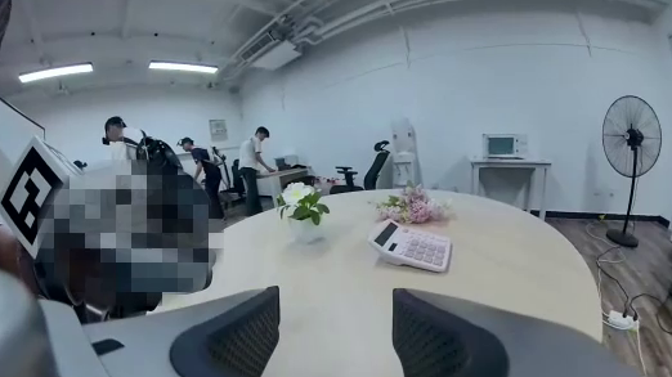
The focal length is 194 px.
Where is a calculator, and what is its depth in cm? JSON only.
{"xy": [412, 245], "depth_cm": 37.3}
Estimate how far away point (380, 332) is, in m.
0.220
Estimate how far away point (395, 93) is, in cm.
274.7
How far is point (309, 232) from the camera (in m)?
0.490
